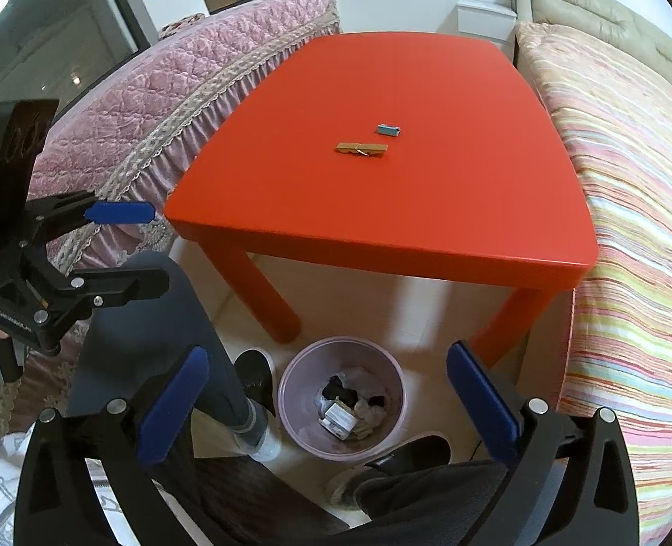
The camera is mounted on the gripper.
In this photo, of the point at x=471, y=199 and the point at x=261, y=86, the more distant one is the point at x=261, y=86.
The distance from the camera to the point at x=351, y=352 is fifty-three centimetres.
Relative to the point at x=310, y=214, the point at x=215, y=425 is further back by thirty-three centimetres.
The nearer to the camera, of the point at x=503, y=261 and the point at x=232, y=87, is the point at x=503, y=261.
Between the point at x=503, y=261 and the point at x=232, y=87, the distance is sixty centimetres.
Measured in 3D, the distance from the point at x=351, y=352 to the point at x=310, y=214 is thirty-three centimetres.
